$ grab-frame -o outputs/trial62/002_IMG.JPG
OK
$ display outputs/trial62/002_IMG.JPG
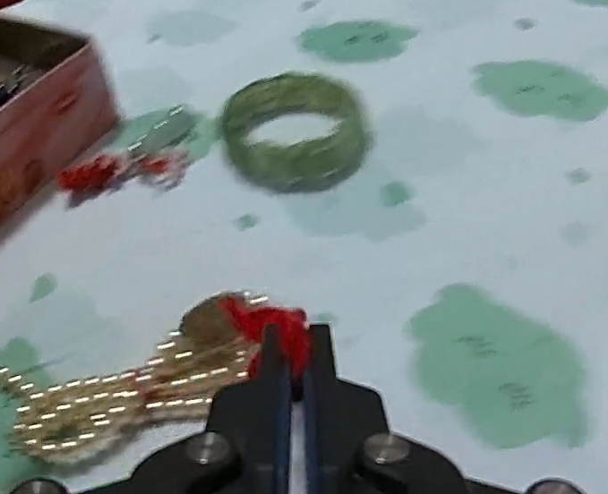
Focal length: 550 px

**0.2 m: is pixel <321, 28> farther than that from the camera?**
yes

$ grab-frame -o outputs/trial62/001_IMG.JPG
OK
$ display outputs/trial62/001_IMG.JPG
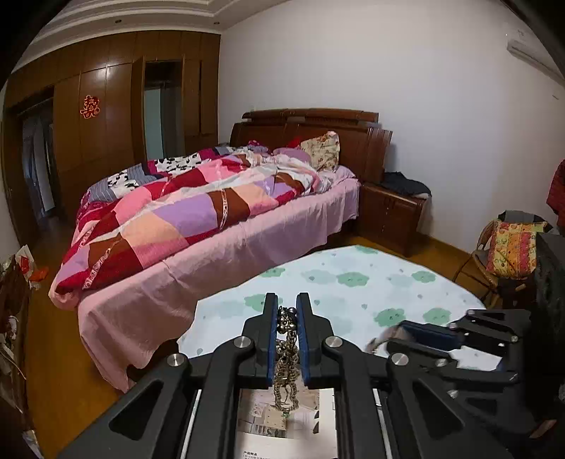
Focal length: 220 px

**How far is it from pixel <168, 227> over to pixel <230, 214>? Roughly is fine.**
0.28 m

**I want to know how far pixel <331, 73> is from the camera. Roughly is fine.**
1.64 m

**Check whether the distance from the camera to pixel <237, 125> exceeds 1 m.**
yes

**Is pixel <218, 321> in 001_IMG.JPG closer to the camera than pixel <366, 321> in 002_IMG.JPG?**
no

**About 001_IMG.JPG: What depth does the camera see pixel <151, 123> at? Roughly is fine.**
2.75 m

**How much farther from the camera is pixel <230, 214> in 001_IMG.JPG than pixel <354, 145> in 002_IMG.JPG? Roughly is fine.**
0.71 m

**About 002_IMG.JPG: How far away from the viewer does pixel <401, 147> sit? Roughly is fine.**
0.23 m

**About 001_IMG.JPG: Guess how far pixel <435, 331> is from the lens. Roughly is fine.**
0.13 m

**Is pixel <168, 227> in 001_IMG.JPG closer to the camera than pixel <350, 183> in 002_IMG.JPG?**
no

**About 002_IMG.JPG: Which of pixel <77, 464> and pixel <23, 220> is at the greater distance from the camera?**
pixel <23, 220>

